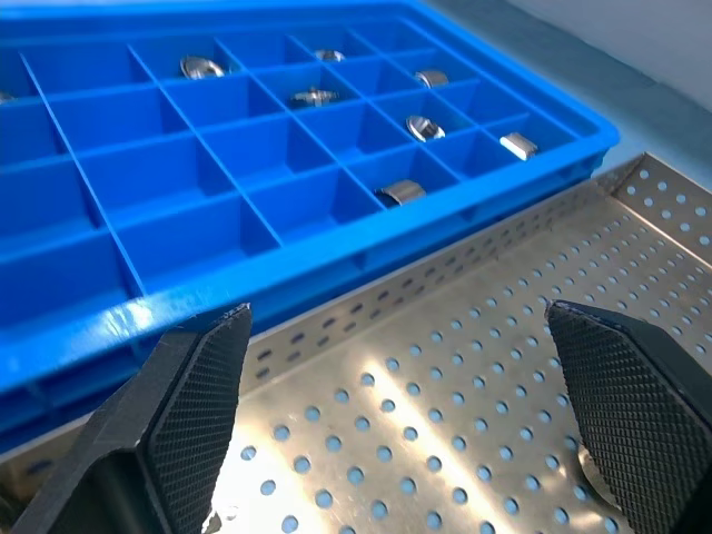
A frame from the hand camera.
The spot at column 187, row 317 or the spot at column 112, row 154: which one is nearer the camera? -> the spot at column 187, row 317
Which sits further from the lens, the spot at column 433, row 279 or the spot at column 273, row 282? -> the spot at column 433, row 279
From where this photo was taken, how far away is the spot at column 164, row 49? -> 11.4 inches
